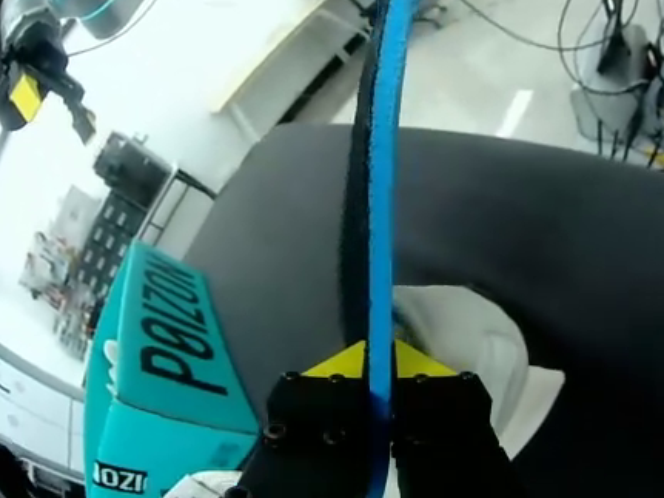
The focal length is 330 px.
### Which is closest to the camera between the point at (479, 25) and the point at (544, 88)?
The point at (544, 88).

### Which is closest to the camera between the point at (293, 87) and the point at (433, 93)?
The point at (433, 93).

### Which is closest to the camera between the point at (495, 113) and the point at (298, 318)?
The point at (298, 318).

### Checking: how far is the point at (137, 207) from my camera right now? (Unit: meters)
2.26 m.

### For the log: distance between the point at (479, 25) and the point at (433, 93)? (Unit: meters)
0.79 m.

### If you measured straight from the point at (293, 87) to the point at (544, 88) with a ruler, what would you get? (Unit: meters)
2.48 m.

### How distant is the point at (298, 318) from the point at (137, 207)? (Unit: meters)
2.47 m.

